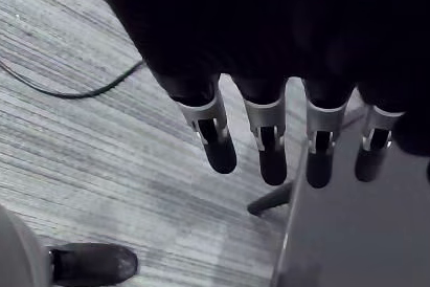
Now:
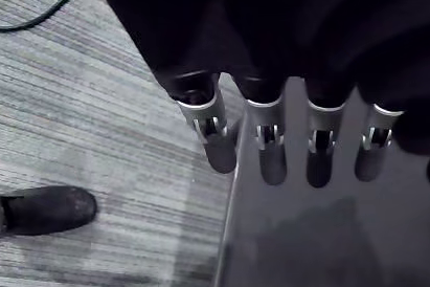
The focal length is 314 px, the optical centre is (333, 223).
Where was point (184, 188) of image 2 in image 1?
[219, 243]
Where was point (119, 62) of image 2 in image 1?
[171, 128]
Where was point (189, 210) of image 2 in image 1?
[221, 263]
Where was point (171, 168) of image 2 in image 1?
[208, 224]
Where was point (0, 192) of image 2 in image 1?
[50, 244]
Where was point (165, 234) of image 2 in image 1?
[197, 286]
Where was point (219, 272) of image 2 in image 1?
out of view
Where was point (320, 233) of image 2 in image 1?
out of view
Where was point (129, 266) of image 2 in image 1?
out of view
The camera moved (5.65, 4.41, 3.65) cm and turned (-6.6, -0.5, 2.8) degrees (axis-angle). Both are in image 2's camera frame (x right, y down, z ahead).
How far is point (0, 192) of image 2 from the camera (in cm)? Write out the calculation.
Match in image 1: (50, 244)
Lens distortion: too large to triangulate
Depth by eye ≈ 45.2 cm
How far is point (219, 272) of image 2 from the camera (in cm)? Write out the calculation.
Match in image 1: out of view, so can't triangulate
Depth by eye ≈ 38.5 cm
